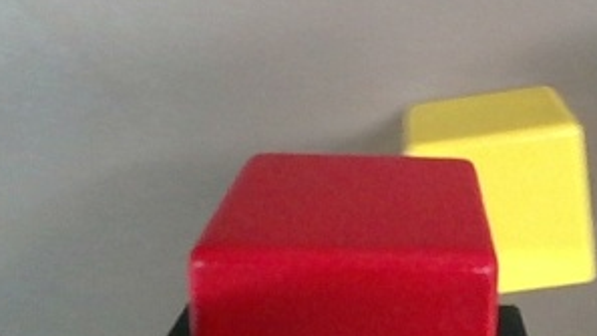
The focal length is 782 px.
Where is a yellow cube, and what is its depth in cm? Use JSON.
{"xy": [505, 181], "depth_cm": 22.5}
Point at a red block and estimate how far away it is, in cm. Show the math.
Position in the image: (342, 319)
Edges: (191, 333), (493, 333)
Span in pixels = 493 - 191 = 302 px
Actual span ≈ 4.9 cm
Depth = focal length * actual span / span in pixels = 782 * 4.9 / 302 = 12.7 cm
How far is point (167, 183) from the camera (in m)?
0.28
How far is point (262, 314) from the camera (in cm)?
12.6
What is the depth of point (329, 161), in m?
0.16
